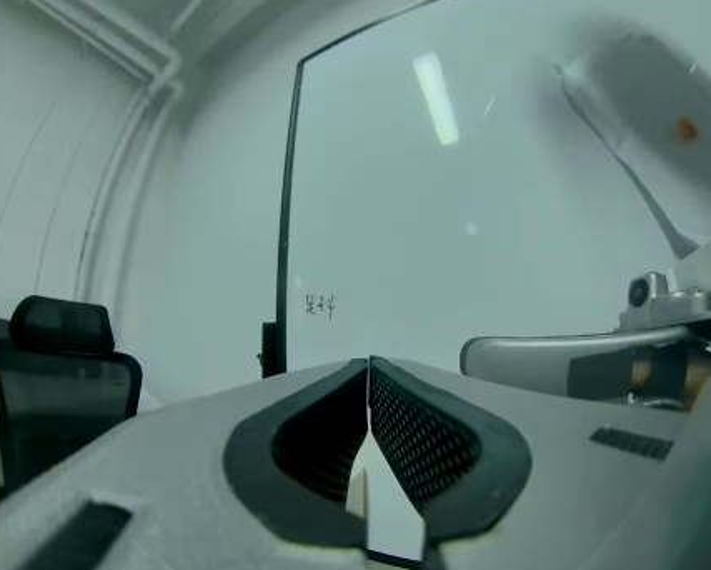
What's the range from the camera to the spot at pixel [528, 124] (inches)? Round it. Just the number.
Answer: 8
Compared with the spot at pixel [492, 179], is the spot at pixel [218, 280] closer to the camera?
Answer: no
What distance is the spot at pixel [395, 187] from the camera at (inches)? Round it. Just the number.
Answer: 11
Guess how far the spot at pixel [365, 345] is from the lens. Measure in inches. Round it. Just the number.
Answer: 12
